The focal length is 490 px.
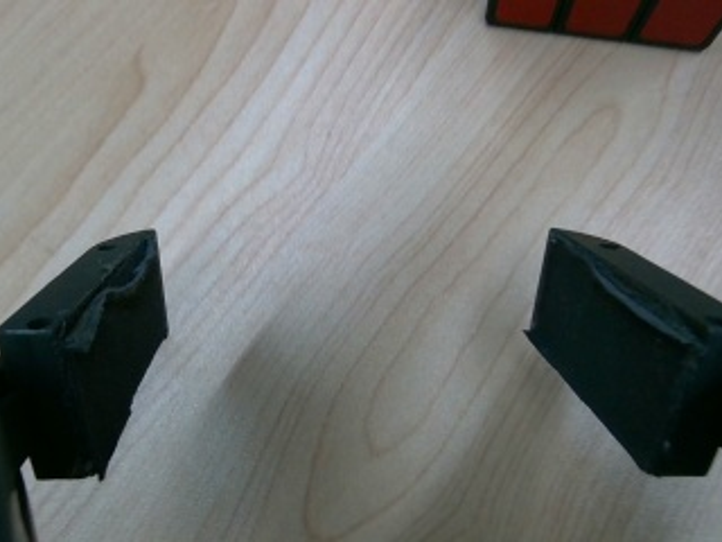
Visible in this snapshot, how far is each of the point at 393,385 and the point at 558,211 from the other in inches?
2.23

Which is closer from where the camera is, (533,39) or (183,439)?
(183,439)

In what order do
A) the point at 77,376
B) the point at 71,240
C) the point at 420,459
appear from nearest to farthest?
the point at 77,376 → the point at 420,459 → the point at 71,240

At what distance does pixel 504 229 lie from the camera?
11.9 centimetres

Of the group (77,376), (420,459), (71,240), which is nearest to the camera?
(77,376)

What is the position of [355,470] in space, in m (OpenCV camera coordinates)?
(-0.001, 0.042, 0.103)

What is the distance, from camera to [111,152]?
0.137m

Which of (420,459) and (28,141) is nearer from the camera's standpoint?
(420,459)

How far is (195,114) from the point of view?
13.9cm

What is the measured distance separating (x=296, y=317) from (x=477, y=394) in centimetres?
4.3

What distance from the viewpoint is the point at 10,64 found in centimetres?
15.4

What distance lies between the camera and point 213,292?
11.9 cm

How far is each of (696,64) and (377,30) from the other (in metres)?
0.083

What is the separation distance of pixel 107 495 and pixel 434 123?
0.121m

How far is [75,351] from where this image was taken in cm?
6.5

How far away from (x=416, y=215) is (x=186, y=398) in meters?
0.070

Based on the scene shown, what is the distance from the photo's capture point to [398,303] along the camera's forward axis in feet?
0.376

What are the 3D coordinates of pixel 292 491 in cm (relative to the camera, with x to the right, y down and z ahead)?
(-1.5, 4.7, 10.2)

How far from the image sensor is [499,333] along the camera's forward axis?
11.0 cm

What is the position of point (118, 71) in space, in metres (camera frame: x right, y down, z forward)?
(-0.077, -0.064, 0.148)

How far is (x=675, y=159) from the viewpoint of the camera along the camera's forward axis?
0.122 m

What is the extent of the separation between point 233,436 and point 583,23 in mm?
137

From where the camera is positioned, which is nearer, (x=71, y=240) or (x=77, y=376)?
(x=77, y=376)
